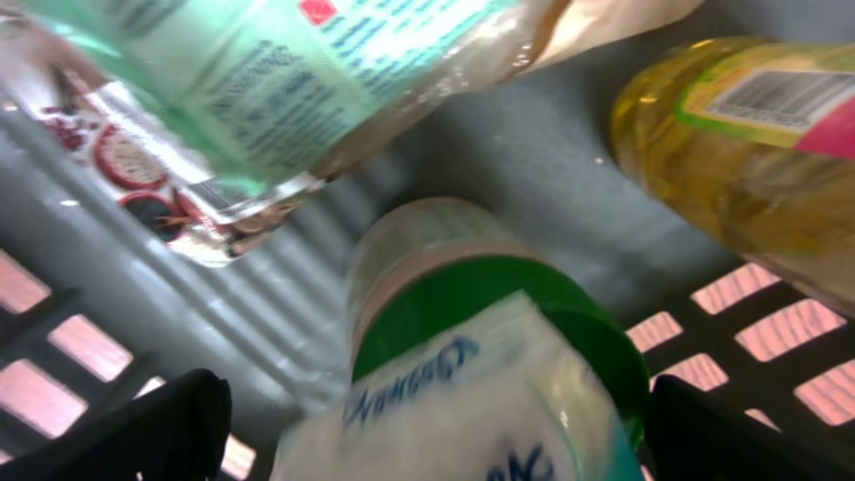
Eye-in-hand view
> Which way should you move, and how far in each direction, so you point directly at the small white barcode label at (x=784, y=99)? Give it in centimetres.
right: 8, up: 6
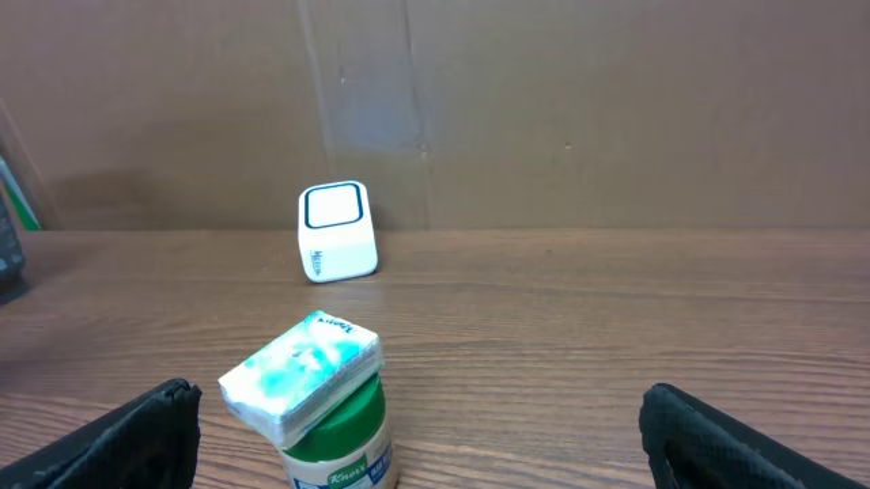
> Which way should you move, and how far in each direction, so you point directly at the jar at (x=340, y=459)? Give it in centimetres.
left: 5, down: 13
